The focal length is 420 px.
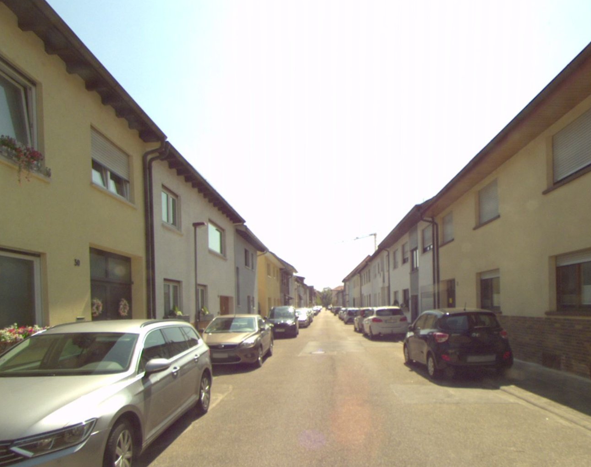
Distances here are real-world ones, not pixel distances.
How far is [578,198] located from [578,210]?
0.81 ft

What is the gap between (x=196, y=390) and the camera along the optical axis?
224 inches

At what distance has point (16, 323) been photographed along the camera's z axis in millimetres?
7028

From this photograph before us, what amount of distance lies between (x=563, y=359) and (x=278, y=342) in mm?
13486

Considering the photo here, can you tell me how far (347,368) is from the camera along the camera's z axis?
34.6 ft

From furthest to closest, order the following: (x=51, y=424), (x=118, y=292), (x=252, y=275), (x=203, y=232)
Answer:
(x=252, y=275) > (x=203, y=232) > (x=118, y=292) > (x=51, y=424)

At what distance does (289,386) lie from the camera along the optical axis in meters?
8.64

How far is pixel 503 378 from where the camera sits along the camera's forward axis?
794cm

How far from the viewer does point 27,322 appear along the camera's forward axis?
23.0 feet

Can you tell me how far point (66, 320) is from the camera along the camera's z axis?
25.4ft

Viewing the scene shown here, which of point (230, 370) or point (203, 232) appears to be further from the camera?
point (203, 232)

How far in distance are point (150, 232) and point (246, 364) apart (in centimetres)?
436

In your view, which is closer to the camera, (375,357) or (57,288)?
(57,288)

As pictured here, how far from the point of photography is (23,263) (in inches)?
274

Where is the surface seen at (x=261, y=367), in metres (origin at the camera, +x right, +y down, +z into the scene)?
(-0.92, 3.68, 11.06)

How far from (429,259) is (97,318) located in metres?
15.0

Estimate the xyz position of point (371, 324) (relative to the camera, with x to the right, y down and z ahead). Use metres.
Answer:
(3.63, 4.31, 19.11)

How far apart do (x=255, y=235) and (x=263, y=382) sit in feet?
54.4

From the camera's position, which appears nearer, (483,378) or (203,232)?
(483,378)

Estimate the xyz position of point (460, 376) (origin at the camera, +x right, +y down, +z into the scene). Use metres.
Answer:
(3.93, 3.37, 9.22)

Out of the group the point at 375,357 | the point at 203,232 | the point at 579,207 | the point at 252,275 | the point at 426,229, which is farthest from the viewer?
the point at 252,275

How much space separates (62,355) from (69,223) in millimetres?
3412

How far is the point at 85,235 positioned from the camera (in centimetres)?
864
